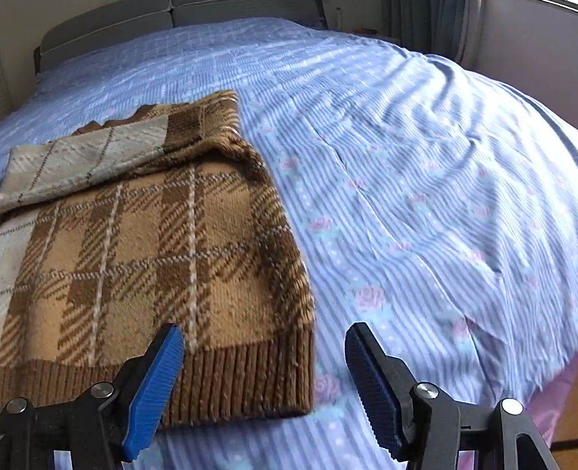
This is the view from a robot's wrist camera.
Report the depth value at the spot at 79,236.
around 9.8 inches

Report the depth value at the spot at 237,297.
around 7.8 inches

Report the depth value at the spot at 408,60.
around 27.5 inches

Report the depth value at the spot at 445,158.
around 12.9 inches

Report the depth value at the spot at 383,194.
around 11.3 inches

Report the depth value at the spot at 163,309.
around 7.6 inches

